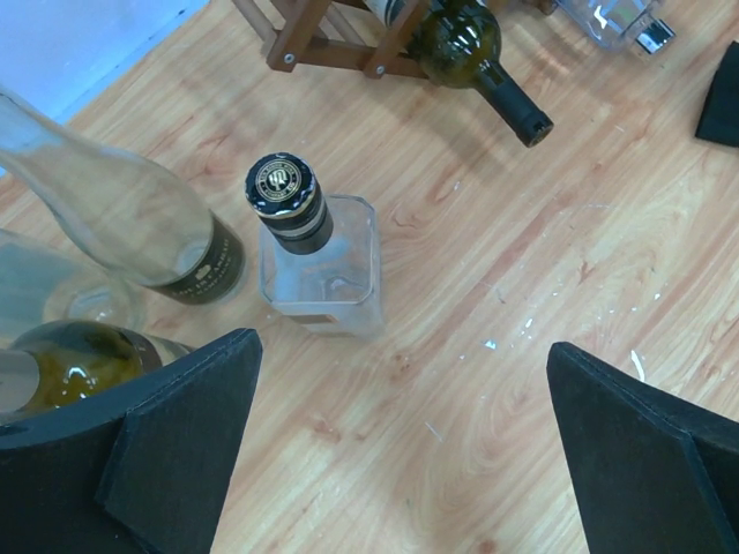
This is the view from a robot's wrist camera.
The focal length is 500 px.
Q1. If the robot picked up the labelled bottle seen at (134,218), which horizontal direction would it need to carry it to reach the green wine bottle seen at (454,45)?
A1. right

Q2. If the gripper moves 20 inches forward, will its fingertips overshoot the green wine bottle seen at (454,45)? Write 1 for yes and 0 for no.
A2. 1

